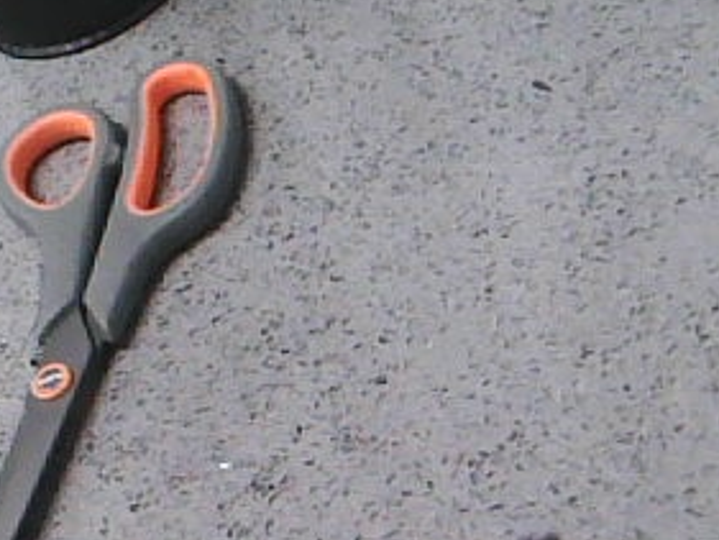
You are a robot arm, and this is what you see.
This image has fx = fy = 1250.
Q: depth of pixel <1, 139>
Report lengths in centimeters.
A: ~40.5 centimeters
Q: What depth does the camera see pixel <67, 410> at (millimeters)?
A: ~306 millimeters
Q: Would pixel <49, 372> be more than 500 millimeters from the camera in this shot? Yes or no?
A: no
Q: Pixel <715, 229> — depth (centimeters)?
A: ~29.2 centimeters
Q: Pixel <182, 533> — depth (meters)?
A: ~0.279 meters
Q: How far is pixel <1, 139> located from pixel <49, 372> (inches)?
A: ~4.7 inches
